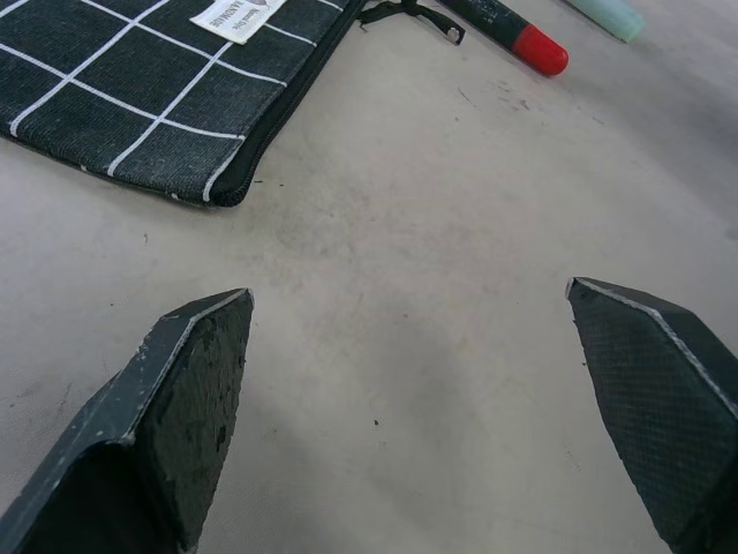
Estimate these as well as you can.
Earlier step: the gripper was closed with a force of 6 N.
- The surface at column 371, row 173 or the surface at column 513, row 463: which one is nearer the camera?
- That would be the surface at column 513, row 463.
- For the surface at column 542, row 227 and the surface at column 529, row 410, how much farther from the camera is the first?
- The surface at column 542, row 227 sits 5.0cm further back.
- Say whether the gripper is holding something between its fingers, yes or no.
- No, the gripper is empty.
- Are the camera and the surface at column 405, row 521 separated by more than 20cm? True or false?
- false
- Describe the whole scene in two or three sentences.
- Two dark, worn gripper fingers reach in from the lower left and lower right over a pale, smudged surface. A black fabric pouch with a white grid pattern and a white label lies at the upper left. At the top right are a dark marker-like object with a red end and part of a pale green object.
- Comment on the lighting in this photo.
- Soft and slightly dim, with faint shadows.
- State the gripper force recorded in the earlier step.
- The gripper force was 6 N.
